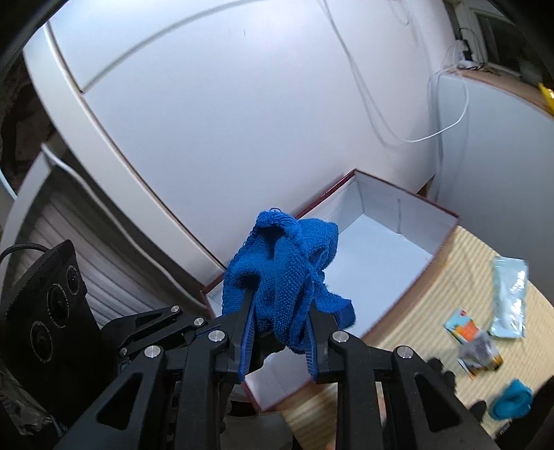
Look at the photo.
Operator: Do you think the striped cream tablecloth at 433,305 or the spot at 350,278 is closer to the camera?
Robot: The striped cream tablecloth at 433,305 sits closer.
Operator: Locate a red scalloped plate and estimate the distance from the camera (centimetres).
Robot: I can't see the red scalloped plate here.
